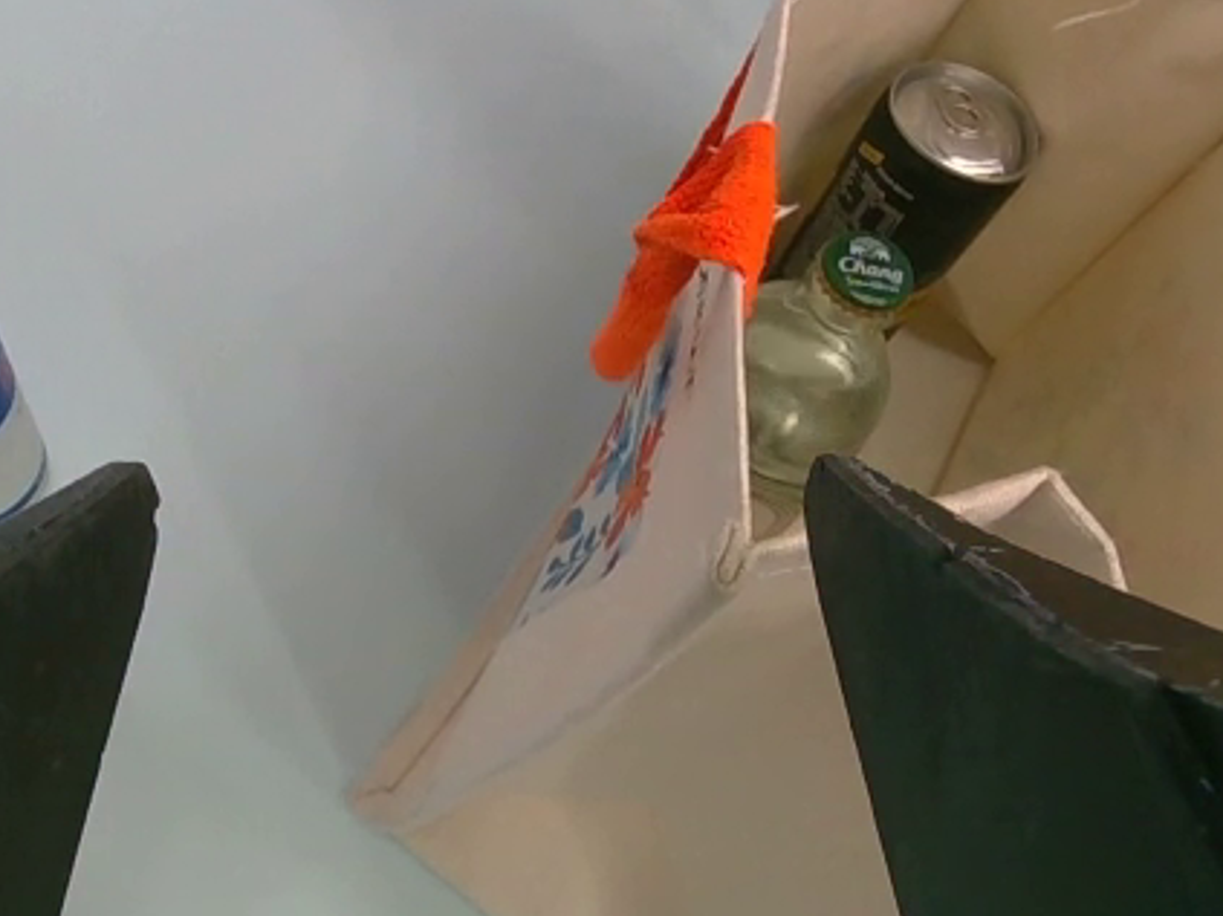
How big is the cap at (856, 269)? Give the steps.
Actual span ≈ 2.6 cm
Opposite edges: (823, 258), (911, 288)
Apparent span = √((911 - 823)² + (288 - 258)²) = 93 px
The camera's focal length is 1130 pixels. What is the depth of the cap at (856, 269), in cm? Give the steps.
Distance from the camera = focal length × actual span / apparent span = 1130 × 2.6 / 93 = 31.6 cm
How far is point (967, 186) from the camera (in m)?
0.38
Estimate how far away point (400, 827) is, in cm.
37.3
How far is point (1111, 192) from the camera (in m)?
0.40
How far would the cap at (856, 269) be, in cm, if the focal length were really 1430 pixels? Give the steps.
Distance from the camera = focal length × actual span / apparent span = 1430 × 2.6 / 93 = 40.0 cm
